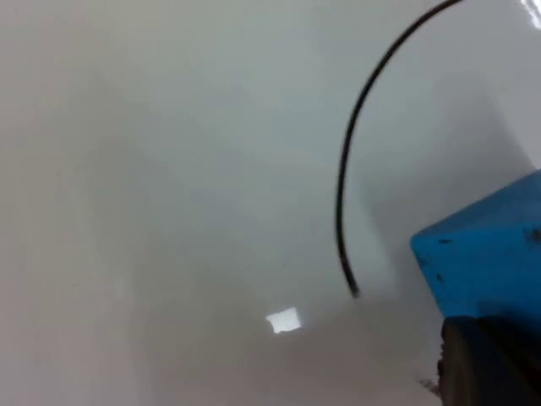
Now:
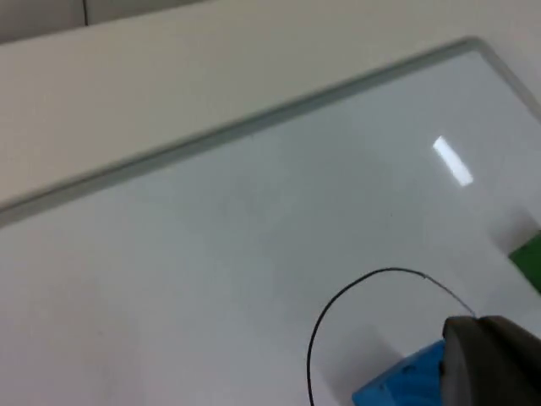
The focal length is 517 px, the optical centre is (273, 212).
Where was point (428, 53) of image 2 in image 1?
out of view
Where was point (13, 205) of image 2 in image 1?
out of view
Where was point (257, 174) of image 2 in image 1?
out of view
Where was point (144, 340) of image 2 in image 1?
out of view
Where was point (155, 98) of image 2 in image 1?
out of view
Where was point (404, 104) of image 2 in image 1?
out of view
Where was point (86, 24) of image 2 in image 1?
out of view
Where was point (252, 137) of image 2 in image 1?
out of view
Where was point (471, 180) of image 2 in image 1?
out of view
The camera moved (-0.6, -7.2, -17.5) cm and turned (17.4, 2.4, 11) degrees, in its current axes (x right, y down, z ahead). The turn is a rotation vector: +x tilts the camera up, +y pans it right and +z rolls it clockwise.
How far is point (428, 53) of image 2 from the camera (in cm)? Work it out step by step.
Same point in image 1: out of view, so can't triangulate
Estimated depth ≈ 48.3 cm
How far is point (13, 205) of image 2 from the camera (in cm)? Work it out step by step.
Same point in image 1: out of view, so can't triangulate
Estimated depth ≈ 33.2 cm
